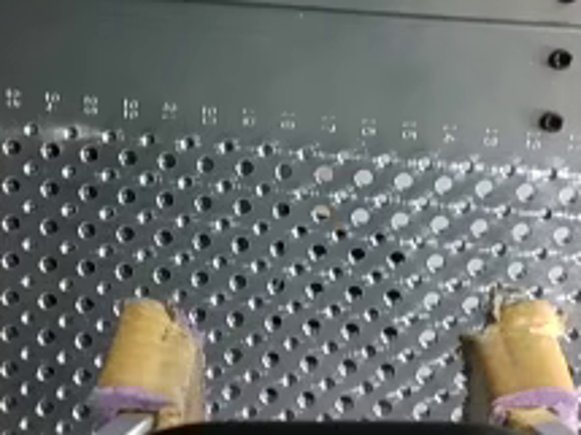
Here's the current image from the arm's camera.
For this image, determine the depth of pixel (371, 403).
It's 0.422 meters away.
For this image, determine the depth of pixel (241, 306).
It's 0.422 meters away.
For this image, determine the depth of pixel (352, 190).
It's 0.404 meters away.
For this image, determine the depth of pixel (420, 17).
It's 0.387 meters away.
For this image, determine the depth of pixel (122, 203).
It's 0.421 meters away.
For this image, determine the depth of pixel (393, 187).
It's 0.401 meters away.
